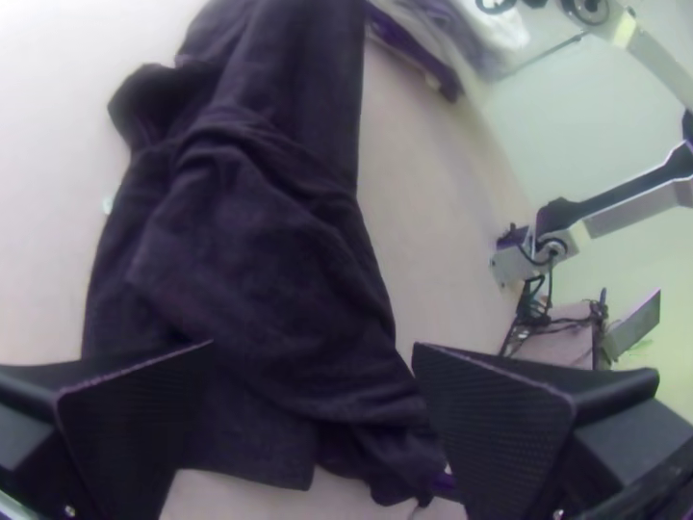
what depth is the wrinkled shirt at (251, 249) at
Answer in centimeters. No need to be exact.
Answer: 18 centimeters
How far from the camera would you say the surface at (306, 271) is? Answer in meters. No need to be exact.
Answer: 0.20 meters
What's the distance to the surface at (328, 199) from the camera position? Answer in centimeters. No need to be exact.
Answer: 21 centimeters
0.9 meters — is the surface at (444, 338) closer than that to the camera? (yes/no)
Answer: yes
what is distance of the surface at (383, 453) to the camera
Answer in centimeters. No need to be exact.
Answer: 21 centimeters
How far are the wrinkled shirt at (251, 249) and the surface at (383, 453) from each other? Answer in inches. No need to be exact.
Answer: 7 inches
